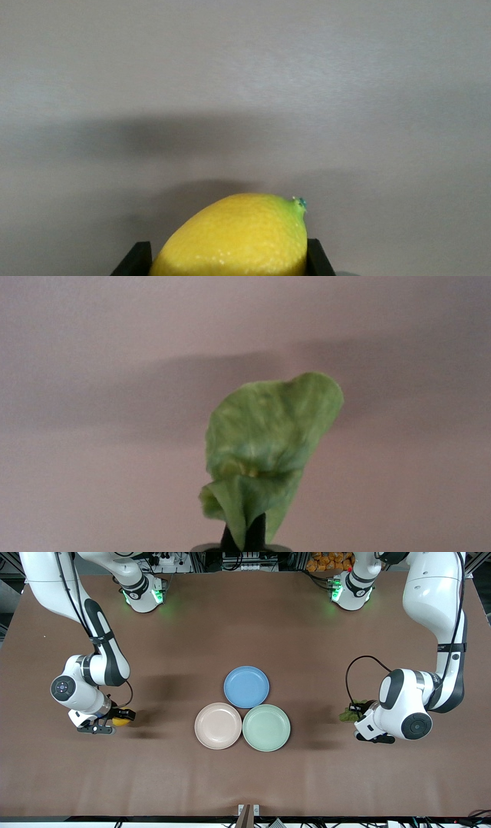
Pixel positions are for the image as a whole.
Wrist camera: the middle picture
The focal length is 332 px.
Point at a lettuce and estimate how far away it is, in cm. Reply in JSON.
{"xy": [267, 445], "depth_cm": 15.6}
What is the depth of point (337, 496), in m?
0.331
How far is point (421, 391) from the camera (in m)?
0.269
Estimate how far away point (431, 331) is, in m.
0.243
